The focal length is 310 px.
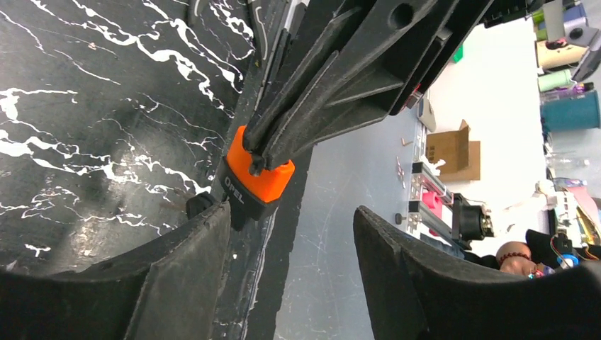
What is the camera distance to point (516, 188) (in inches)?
78.84

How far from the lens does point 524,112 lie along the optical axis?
7.147ft

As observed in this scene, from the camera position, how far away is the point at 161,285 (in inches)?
2.93

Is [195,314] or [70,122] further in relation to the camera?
[70,122]

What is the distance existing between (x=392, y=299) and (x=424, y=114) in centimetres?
87.8

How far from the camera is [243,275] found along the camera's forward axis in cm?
38.4

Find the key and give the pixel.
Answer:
(200,205)

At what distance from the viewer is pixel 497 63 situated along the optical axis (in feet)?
8.053

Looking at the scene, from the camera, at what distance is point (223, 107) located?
0.384 metres

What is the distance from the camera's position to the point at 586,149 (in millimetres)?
1994

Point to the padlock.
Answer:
[261,177]

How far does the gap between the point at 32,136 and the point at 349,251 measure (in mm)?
475

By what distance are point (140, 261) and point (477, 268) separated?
0.274ft

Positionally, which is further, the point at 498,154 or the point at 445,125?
the point at 445,125

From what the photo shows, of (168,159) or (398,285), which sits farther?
(168,159)

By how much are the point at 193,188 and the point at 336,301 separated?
32.5 centimetres

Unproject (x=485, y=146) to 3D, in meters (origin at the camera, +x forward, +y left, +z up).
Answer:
(2.219, -1.389, 0.190)

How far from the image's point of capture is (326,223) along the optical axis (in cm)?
51.7

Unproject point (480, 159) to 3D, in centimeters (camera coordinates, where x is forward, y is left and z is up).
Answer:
(218.9, -133.9, 10.1)
